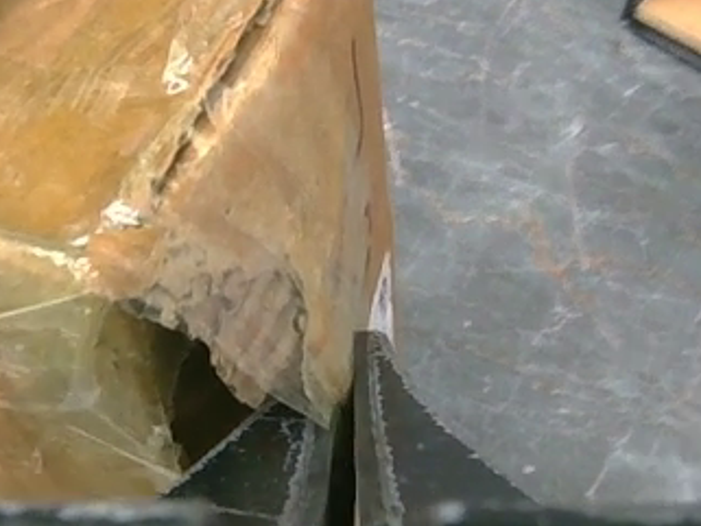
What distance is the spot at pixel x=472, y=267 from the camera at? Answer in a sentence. The range from the camera to the spot at pixel x=472, y=267 is 35.9 cm.
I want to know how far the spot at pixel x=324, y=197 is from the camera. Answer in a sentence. Along the camera's viewing axis, the spot at pixel x=324, y=197 is 12.1 cm out.
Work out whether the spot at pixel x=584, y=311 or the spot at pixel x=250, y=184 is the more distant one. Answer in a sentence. Measured from the camera, the farther of the spot at pixel x=584, y=311 and the spot at pixel x=250, y=184 is the spot at pixel x=584, y=311.
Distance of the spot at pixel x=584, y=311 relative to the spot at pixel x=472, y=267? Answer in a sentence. distance from the spot at pixel x=472, y=267 to the spot at pixel x=584, y=311 is roughly 4.9 cm
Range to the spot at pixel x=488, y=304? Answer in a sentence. The spot at pixel x=488, y=304 is at a depth of 34.9 cm.
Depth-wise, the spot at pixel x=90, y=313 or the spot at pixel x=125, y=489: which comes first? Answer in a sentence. Between the spot at pixel x=90, y=313 and the spot at pixel x=125, y=489, the one that comes first in depth is the spot at pixel x=90, y=313.
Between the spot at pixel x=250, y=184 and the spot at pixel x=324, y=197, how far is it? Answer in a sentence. The spot at pixel x=250, y=184 lies at a distance from the spot at pixel x=324, y=197 of about 2.0 cm.
